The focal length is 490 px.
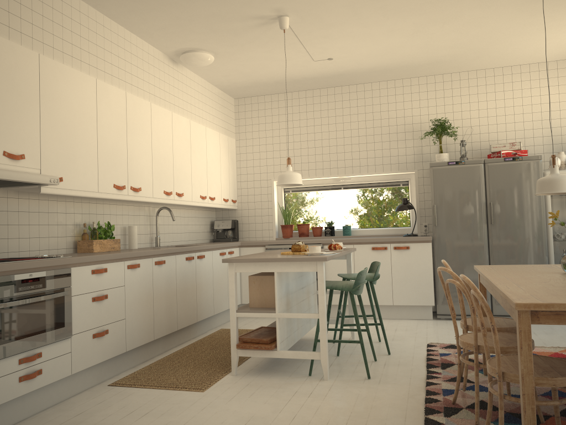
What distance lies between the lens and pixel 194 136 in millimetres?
5546

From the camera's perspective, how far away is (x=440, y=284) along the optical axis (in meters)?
5.45

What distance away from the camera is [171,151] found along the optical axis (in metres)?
5.04

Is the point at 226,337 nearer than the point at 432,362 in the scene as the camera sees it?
No

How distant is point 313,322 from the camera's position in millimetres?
4604

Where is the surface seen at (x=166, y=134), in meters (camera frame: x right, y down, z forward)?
(-1.18, -0.75, 4.95)

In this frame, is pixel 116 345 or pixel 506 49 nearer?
pixel 116 345

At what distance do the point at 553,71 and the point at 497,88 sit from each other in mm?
611

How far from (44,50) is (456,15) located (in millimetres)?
3383

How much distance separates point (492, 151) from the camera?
545cm

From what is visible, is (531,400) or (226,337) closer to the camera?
(531,400)

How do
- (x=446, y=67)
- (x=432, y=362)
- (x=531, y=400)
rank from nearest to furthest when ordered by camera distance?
1. (x=531, y=400)
2. (x=432, y=362)
3. (x=446, y=67)

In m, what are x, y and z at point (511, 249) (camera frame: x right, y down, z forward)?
(2.44, 0.43, 5.24)

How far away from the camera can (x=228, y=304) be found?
5679 millimetres

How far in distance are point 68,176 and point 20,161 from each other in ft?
1.43

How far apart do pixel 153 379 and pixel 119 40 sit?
284 centimetres

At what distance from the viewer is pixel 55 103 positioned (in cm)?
348

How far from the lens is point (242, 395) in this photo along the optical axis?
317 centimetres

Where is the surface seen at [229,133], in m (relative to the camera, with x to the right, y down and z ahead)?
(-0.72, -1.01, 6.58)

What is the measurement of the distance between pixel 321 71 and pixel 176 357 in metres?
3.54

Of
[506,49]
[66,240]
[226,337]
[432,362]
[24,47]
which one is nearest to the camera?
[24,47]

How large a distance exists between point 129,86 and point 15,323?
2373 mm

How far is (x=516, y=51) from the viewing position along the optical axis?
5.29 meters
